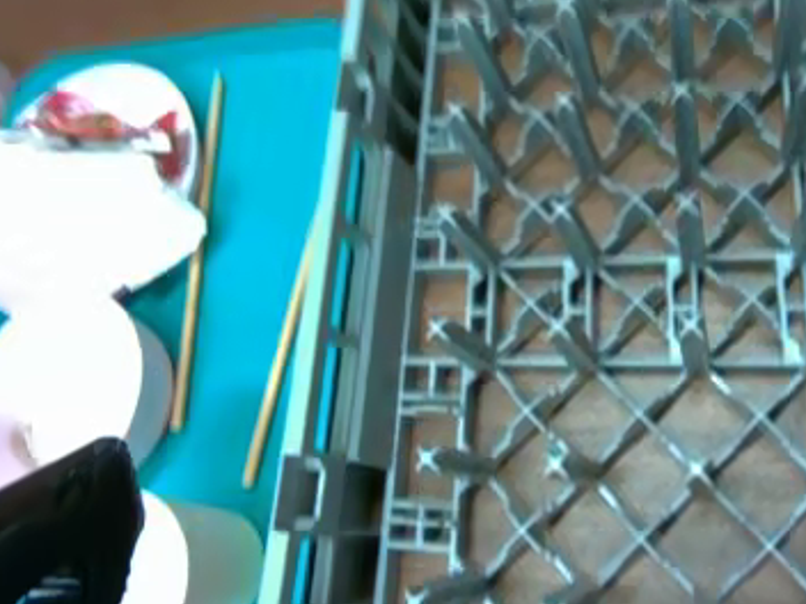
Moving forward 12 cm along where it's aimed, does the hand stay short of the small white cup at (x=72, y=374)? yep
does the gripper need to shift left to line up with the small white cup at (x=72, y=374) yep
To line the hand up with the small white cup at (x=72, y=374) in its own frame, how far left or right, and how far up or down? left by 25.2 cm, down by 20.3 cm
